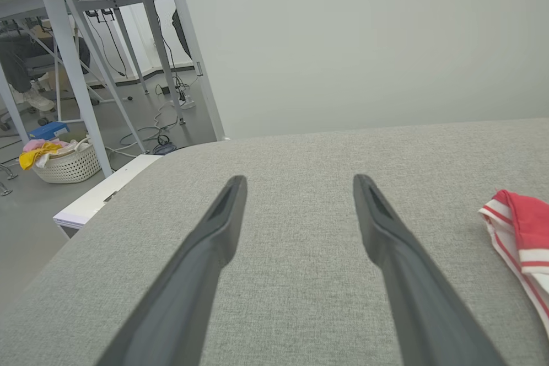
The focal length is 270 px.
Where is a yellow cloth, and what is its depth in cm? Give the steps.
Location: (27, 157)
Opposite edges: (20, 163), (53, 143)
Size in the image = sqrt((53 - 20)^2 + (163 - 143)^2) = 39 px
Actual size: about 16.2 cm
Depth = focal length * actual size / size in the image = 270 * 16.2 / 39 = 112.2 cm
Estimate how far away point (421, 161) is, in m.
0.332
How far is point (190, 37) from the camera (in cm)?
64.4
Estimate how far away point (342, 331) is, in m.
0.187
